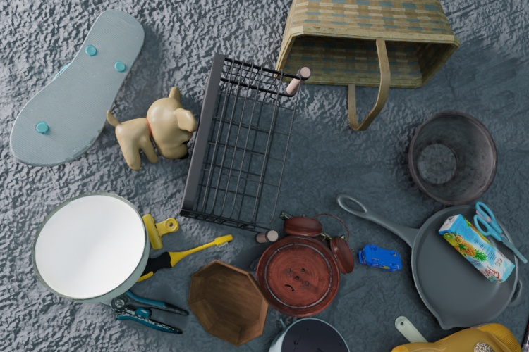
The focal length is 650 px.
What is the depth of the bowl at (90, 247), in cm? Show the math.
Edges: (32, 248), (149, 247)
True span across the line of sight ≈ 15.8 cm
Span in pixels = √((149 - 32)² + (248 - 247)²) = 117 px
Distance from the camera = focal length · true span / span in pixels = 650 · 15.8 / 117 = 87.8 cm
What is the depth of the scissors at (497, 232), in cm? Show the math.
Edges: (479, 201), (523, 263)
True span across the line of sight ≈ 12.2 cm
Span in pixels = √((523 - 479)² + (263 - 201)²) = 76 px
Distance from the camera = focal length · true span / span in pixels = 650 · 12.2 / 76 = 104.3 cm
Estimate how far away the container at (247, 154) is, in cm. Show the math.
Edges: (258, 65), (226, 225)
True span across the line of sight ≈ 22.6 cm
Span in pixels = √((258 - 226)² + (225 - 65)²) = 163 px
Distance from the camera = focal length · true span / span in pixels = 650 · 22.6 / 163 = 90.1 cm
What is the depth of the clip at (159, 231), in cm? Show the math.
Edges: (145, 226), (179, 226)
True span across the line of sight ≈ 4.9 cm
Span in pixels = 179 - 145 = 34 px
Distance from the camera = focal length · true span / span in pixels = 650 · 4.9 / 34 = 93.7 cm
